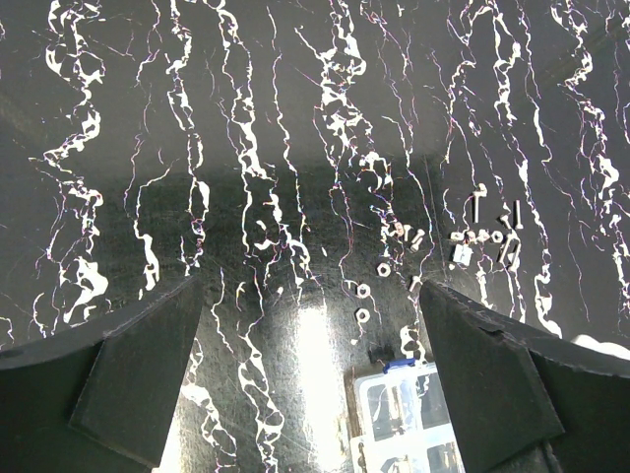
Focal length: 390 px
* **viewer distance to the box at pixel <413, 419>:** 0.36 m
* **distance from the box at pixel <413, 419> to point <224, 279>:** 0.22 m
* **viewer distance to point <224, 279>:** 0.37 m
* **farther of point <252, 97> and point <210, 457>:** point <252, 97>
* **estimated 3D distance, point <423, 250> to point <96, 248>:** 0.33 m
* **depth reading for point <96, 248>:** 0.35 m
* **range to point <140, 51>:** 0.39 m
